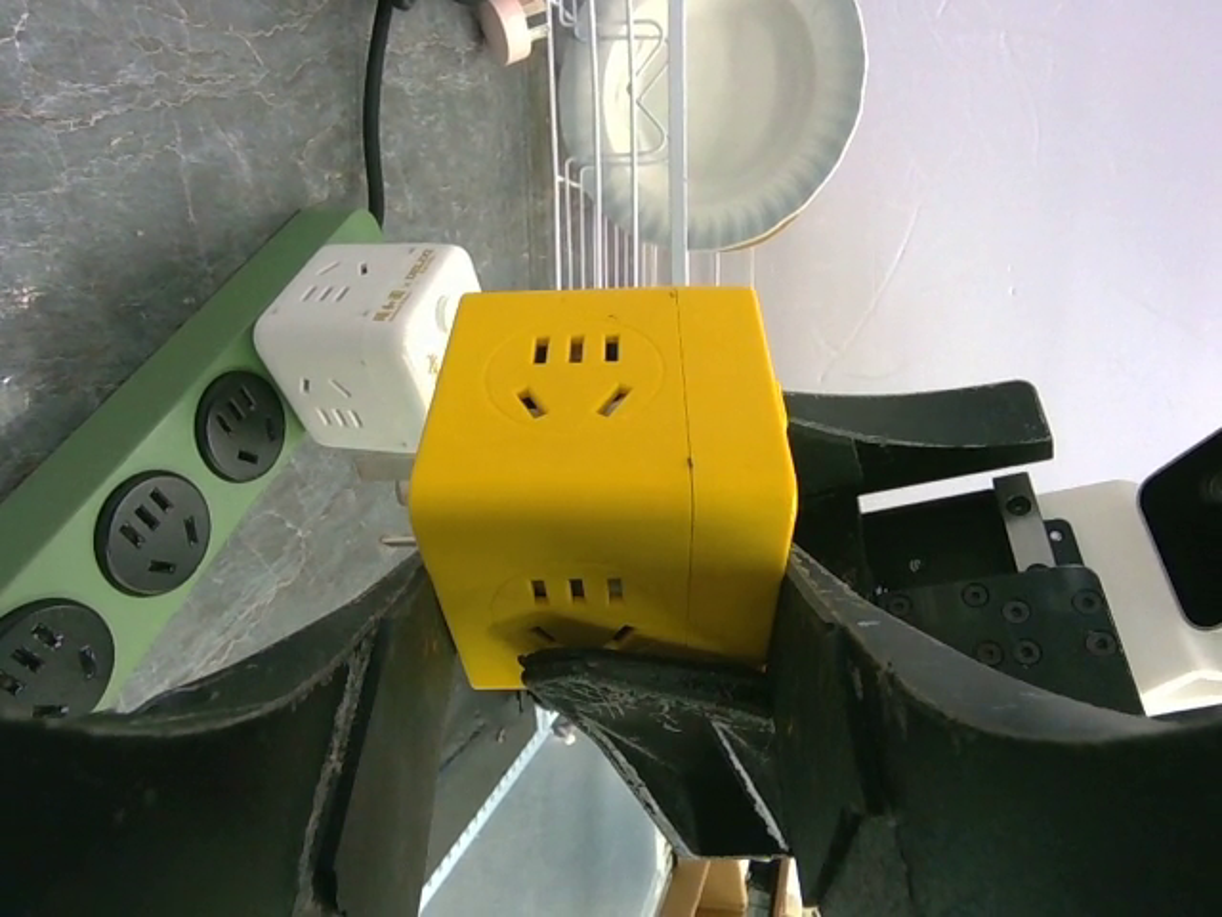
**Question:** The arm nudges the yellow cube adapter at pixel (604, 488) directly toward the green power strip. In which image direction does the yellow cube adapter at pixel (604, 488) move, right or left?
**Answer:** left

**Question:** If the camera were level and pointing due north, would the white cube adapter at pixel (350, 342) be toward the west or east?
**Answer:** west

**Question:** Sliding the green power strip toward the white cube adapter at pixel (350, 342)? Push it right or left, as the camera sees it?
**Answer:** right

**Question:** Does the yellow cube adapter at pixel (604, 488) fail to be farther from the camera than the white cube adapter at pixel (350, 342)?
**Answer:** yes

